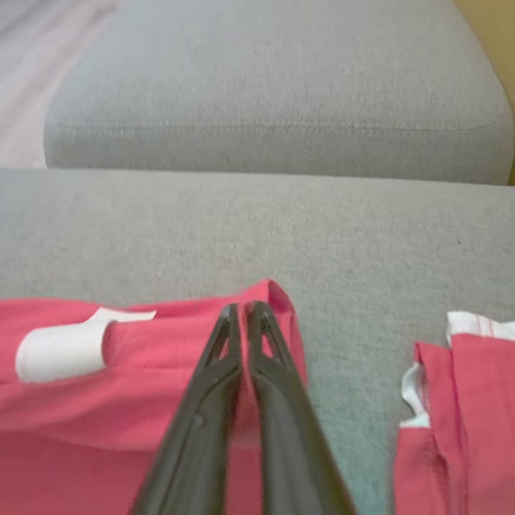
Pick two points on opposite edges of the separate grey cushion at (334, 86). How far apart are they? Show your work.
Actual size ≈ 49.2 cm
Endpoints: (68, 76), (502, 93)
Apparent size = √((502 − 68)² + (93 − 76)²) = 434 px
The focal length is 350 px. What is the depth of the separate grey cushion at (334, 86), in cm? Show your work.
Depth = focal length × actual size ÷ apparent size = 350 × 49.2 ÷ 434 = 39.7 cm
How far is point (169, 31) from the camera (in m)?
0.434
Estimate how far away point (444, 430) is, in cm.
12.6
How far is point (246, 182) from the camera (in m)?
0.261
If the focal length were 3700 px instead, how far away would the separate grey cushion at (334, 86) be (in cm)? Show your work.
Depth = focal length × actual size ÷ apparent size = 3700 × 49.2 ÷ 434 = 419.4 cm
